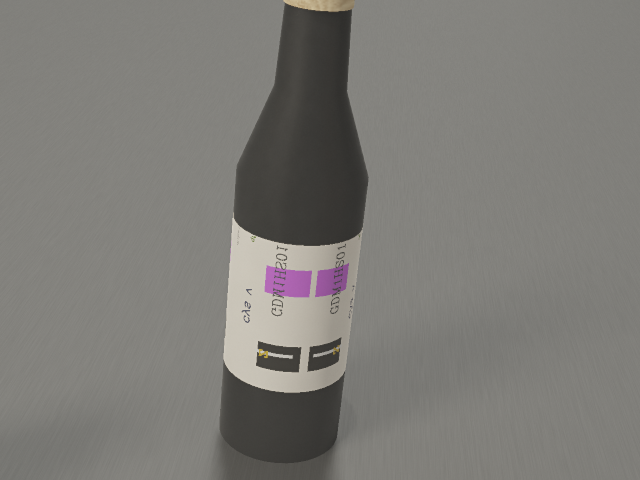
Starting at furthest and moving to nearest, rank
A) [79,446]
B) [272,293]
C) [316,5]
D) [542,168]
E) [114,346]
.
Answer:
[542,168] > [114,346] > [79,446] > [272,293] > [316,5]

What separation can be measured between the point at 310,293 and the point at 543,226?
38.9 centimetres

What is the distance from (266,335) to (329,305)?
0.032m

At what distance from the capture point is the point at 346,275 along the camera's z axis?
470 millimetres

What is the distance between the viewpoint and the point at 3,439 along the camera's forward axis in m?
0.494

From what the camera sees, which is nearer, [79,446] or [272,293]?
[272,293]

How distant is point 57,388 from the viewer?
0.538 meters

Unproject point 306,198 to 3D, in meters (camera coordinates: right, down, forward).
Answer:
(-0.006, -0.018, 0.442)

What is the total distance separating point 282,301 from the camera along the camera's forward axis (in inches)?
18.21

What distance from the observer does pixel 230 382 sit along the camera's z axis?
495mm

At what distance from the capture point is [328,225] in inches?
17.73

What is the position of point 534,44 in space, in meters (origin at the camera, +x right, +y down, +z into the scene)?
(0.289, -0.263, 1.398)

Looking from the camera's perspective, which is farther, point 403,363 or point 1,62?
point 1,62

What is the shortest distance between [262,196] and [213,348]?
167 mm

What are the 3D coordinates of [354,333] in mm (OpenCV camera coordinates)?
(21, 56, 621)

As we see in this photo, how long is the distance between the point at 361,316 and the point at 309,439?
15.6 cm

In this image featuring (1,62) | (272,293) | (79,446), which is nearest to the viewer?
(272,293)

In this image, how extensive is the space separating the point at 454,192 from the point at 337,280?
0.407m

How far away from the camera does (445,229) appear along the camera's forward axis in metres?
0.782

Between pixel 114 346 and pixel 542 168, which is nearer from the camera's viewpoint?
pixel 114 346

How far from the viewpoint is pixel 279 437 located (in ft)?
1.614

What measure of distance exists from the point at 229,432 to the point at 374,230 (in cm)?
29.3

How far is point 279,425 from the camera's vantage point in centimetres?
48.9
